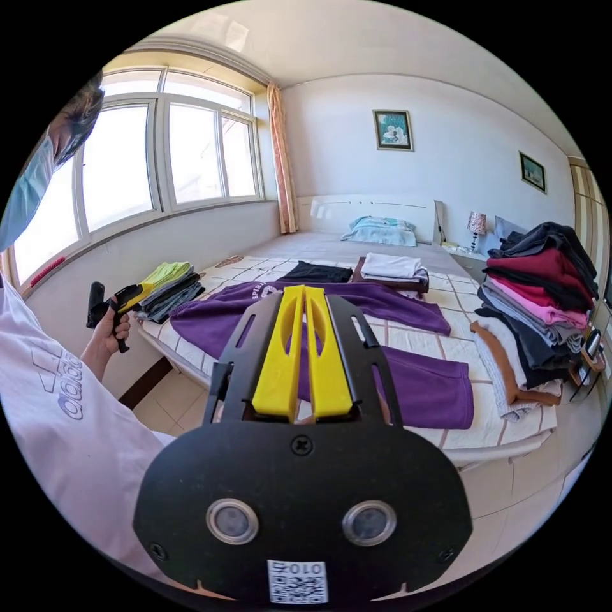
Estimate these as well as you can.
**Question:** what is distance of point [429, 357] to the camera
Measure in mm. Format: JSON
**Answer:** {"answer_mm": 404}

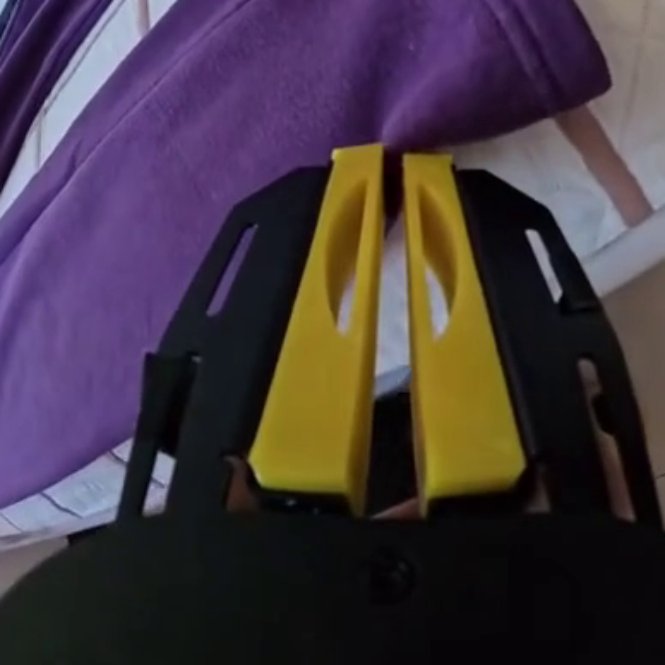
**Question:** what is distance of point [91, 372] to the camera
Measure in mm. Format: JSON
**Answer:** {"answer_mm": 292}

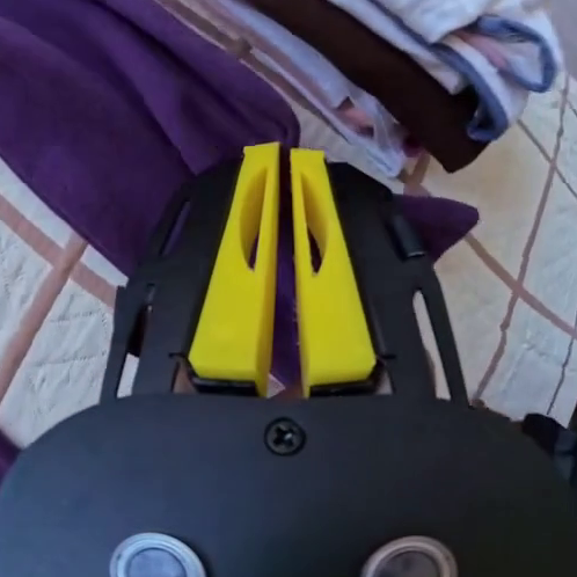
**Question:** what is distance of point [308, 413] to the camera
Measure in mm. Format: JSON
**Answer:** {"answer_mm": 57}

